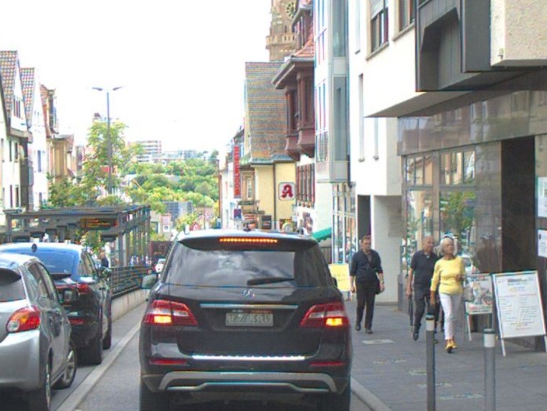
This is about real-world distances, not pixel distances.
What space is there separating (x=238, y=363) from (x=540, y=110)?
8510mm

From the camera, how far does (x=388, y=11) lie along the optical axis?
26.3 m

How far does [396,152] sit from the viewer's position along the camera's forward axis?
3254cm

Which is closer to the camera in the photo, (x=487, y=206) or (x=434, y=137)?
(x=487, y=206)

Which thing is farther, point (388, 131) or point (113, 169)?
point (113, 169)

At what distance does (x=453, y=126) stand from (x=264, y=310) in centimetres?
1359

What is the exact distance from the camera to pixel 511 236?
20.1m

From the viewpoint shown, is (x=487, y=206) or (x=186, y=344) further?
(x=487, y=206)

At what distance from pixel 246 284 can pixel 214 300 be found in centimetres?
31

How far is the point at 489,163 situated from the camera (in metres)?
20.8

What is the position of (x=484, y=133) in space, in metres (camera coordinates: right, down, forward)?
(3.51, -1.14, 21.08)

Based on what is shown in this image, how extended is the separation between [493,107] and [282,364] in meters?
10.9

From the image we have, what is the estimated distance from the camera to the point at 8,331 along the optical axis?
37.0 feet

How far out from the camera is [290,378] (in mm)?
10500

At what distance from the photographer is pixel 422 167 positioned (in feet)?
92.1

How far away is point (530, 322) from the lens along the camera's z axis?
1758cm

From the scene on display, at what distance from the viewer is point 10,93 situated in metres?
78.4

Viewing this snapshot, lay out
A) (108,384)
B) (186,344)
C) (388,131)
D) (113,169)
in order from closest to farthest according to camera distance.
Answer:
(186,344), (108,384), (388,131), (113,169)

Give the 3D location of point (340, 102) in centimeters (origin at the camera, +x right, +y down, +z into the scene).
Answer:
(228, -334, 4303)

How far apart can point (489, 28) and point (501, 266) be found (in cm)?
480

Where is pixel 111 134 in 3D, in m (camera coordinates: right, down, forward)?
(-6.68, -2.80, 51.67)

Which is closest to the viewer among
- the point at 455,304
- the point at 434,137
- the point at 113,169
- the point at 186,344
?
the point at 186,344

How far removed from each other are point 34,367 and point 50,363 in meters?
0.28
